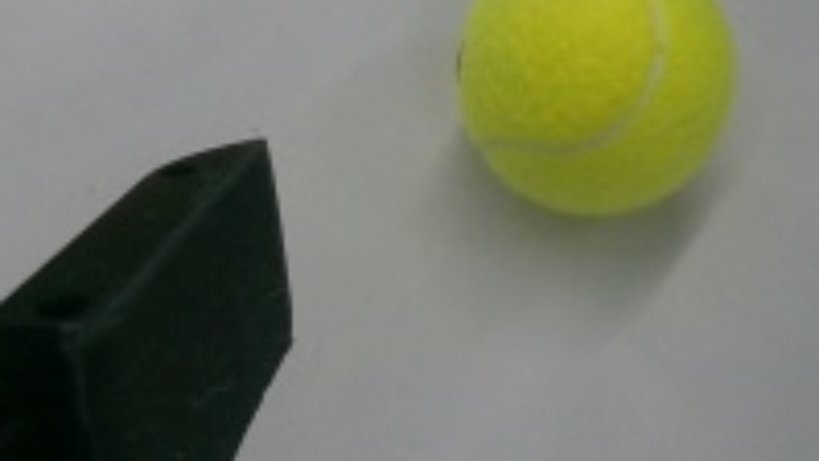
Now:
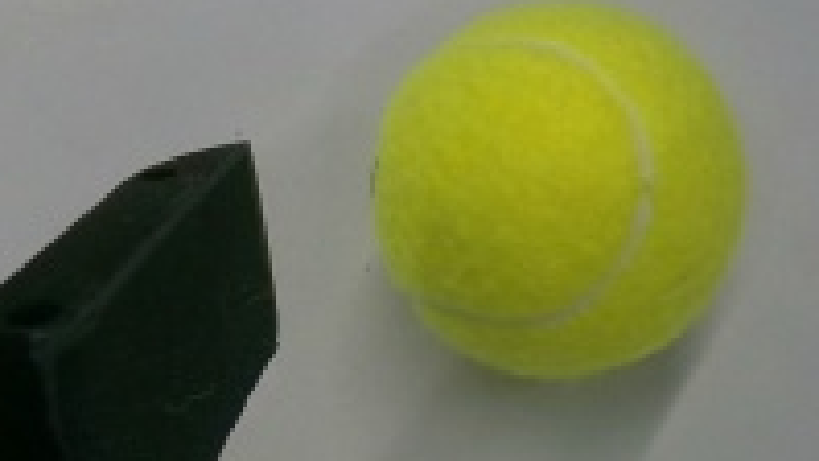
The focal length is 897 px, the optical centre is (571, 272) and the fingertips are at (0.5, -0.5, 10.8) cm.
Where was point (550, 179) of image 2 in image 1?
[593, 38]
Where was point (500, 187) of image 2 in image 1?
[557, 43]
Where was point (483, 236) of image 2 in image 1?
[544, 79]
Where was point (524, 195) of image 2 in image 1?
[574, 49]
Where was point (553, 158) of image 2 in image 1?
[595, 24]
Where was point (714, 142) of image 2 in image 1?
[711, 26]
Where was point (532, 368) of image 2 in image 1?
[568, 200]
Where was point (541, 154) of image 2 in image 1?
[586, 21]
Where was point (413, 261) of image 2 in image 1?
[491, 106]
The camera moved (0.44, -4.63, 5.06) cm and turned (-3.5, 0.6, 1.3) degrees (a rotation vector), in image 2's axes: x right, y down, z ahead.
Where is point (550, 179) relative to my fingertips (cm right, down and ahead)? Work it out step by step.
Match in image 1: (593, 38)
Lens distortion: small
Without the rotation = (593, 38) rotated by (3.5, -0.6, -1.3) degrees = (578, -22)
Parallax in y = -22 - 179 = -201 px
Pixels from centre = -22 - 272 = -294 px
Depth = (focal length · move down - pixels from centre · move ahead) / parallax = (897 · (-4.63) - (-294) · 5.06) / (-201) = (-4153.11 - (-1487.64)) / (-201) = -2665.47 / (-201) = 13.3 cm
Right of the camera = (x - centre x) · depth / focal length = (550 - 571) · 13.3 / 897 = -0.3 cm
Down from the camera = (y - centre y) · depth / focal length = (179 - 272) · 13.3 / 897 = -1.4 cm
From the fingertips = (right, down, depth) - fingertips = (-0.3, -1.4, 13.3) - (0.5, -0.5, 10.8) = (-0.8, -0.9, 2.5) cm
Would closing now pinch that exact spot? no
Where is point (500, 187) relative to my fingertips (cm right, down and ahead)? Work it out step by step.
Match in image 1: (557, 43)
Lens distortion: small
Without the rotation = (557, 43) rotated by (3.5, -0.6, -1.3) degrees = (541, -16)
Parallax in y = -16 - 187 = -203 px
Pixels from centre = -16 - 272 = -288 px
Depth = (focal length · move down - pixels from centre · move ahead) / parallax = (897 · (-4.63) - (-288) · 5.06) / (-203) = (-4153.11 - (-1457.28)) / (-203) = -2695.83 / (-203) = 13.3 cm
Right of the camera = (x - centre x) · depth / focal length = (500 - 571) · 13.3 / 897 = -1.1 cm
Down from the camera = (y - centre y) · depth / focal length = (187 - 272) · 13.3 / 897 = -1.3 cm
From the fingertips = (right, down, depth) - fingertips = (-1.1, -1.3, 13.3) - (0.5, -0.5, 10.8) = (-1.6, -0.8, 2.5) cm
Would closing now pinch that exact spot? no
